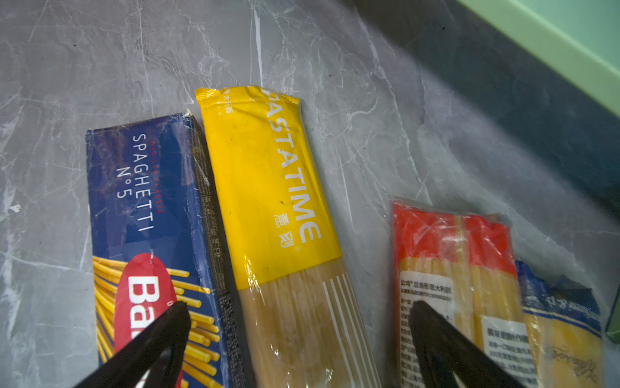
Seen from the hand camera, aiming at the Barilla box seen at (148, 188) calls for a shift up.
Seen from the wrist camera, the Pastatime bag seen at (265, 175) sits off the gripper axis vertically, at 23 mm up.
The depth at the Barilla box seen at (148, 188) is 145 mm.
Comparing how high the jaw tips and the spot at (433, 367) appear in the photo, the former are higher.
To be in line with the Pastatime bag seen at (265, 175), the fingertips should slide 25 mm left.
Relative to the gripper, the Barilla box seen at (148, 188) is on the left.
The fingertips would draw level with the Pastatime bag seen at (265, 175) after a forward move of 86 mm.
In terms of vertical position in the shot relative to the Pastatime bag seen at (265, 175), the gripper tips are further down.
